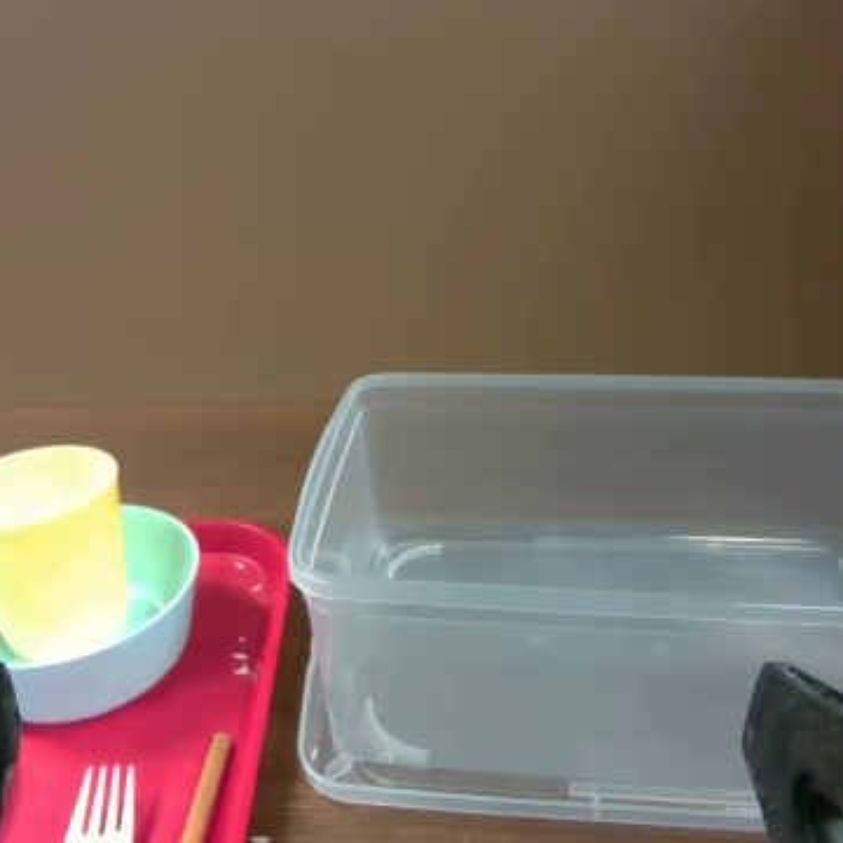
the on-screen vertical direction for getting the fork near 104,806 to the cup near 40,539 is up
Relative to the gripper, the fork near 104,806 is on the left.
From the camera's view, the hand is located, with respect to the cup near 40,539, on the right.
